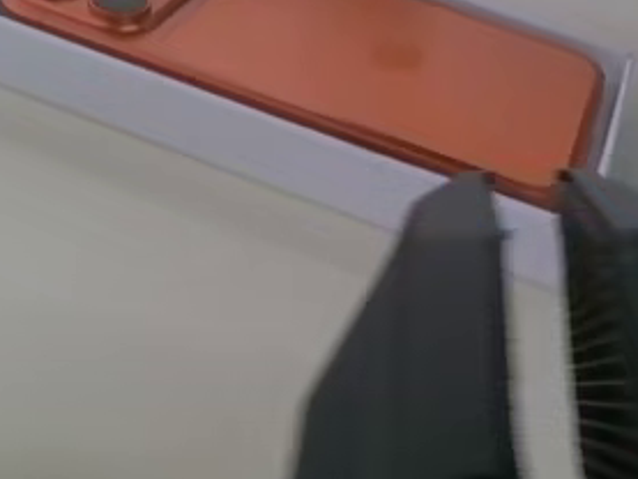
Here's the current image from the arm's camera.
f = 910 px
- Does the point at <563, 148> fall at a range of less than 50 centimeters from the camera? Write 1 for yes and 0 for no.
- 1
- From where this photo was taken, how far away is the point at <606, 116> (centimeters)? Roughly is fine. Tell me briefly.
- From where the picture was taken, the point at <606, 116> is about 25 centimeters away.
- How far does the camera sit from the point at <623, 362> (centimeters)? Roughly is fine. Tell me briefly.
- Looking through the camera, the point at <623, 362> is about 7 centimeters away.
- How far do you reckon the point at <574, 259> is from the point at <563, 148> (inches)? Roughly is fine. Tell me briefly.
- Measured point to point, the point at <574, 259> and the point at <563, 148> are 6 inches apart.
